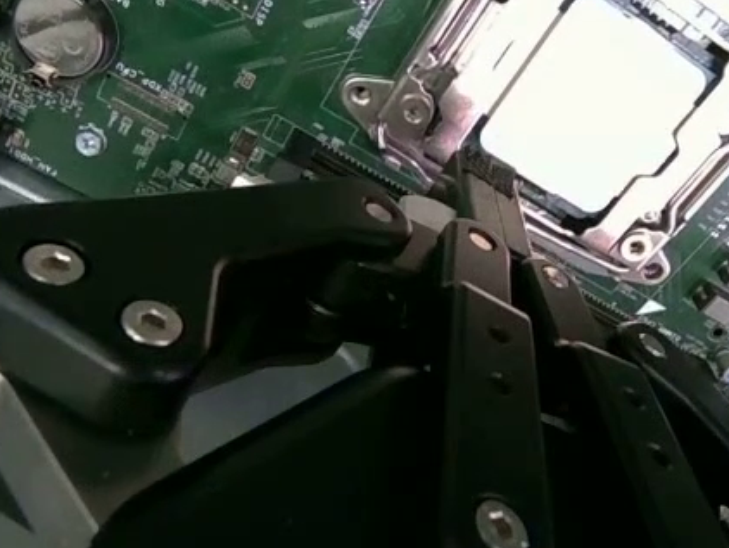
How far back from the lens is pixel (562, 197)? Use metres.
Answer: 0.171 m
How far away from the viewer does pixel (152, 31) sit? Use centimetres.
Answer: 16.2 cm
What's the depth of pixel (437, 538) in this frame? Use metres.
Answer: 0.063 m
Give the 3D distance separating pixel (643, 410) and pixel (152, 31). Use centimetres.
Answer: 13.5 cm
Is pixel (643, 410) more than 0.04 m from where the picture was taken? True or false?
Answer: true
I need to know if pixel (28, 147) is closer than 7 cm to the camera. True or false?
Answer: false
